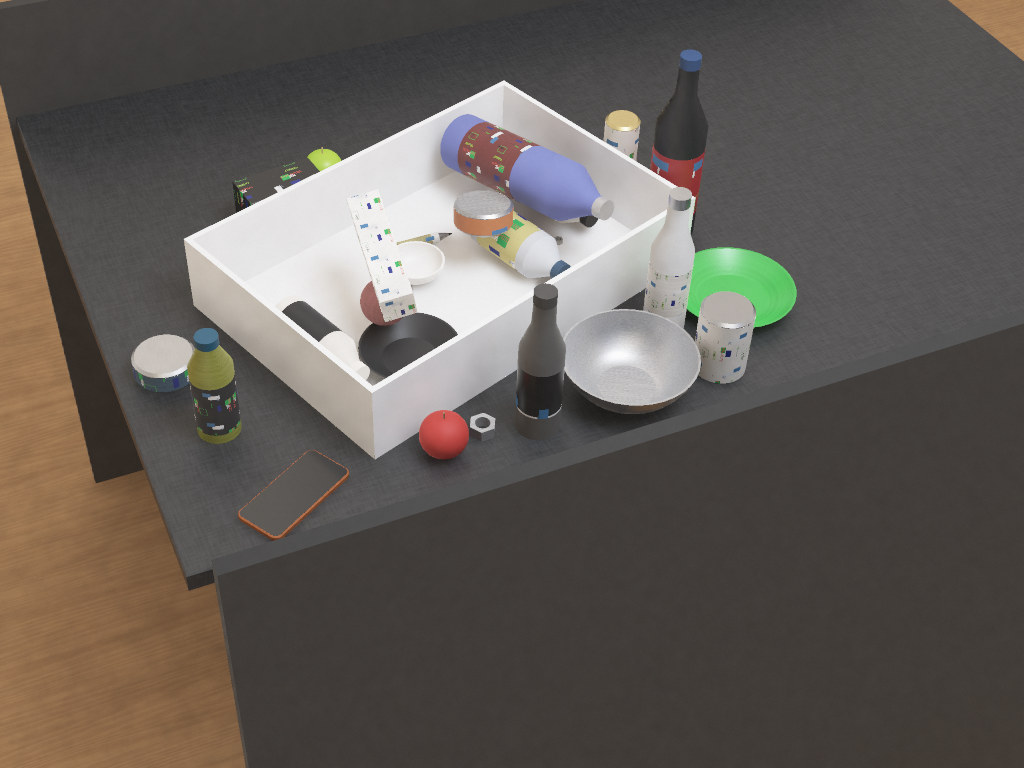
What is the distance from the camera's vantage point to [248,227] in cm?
212.2

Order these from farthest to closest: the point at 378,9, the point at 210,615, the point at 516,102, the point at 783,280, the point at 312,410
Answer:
the point at 210,615 > the point at 378,9 > the point at 516,102 > the point at 783,280 > the point at 312,410

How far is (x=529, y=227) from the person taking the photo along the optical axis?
7.141ft

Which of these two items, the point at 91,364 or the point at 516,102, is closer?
the point at 516,102

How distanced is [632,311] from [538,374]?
0.242m

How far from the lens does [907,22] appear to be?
2.761 metres

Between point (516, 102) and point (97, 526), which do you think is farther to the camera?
point (97, 526)

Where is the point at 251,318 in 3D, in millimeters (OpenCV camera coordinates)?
(-348, -87, 2015)

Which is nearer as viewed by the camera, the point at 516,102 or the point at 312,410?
the point at 312,410

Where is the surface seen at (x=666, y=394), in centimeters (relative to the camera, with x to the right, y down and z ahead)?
(20.7, 1.4, 202.7)

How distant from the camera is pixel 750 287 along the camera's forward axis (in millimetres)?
2202

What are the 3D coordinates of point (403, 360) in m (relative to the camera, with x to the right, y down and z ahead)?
(-0.148, -0.032, 2.063)

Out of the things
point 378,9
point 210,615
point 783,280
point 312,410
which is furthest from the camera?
point 210,615

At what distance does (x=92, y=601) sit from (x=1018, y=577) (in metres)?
1.689

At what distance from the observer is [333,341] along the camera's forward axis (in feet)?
6.567

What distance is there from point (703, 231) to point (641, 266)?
0.621ft

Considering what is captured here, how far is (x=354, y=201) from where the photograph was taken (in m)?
2.065

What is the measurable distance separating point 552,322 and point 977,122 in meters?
1.065

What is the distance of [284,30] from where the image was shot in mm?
2558

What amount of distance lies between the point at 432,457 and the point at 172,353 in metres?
0.384

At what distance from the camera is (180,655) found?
277.2 centimetres

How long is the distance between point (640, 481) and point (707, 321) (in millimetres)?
500

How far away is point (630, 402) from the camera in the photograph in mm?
2023
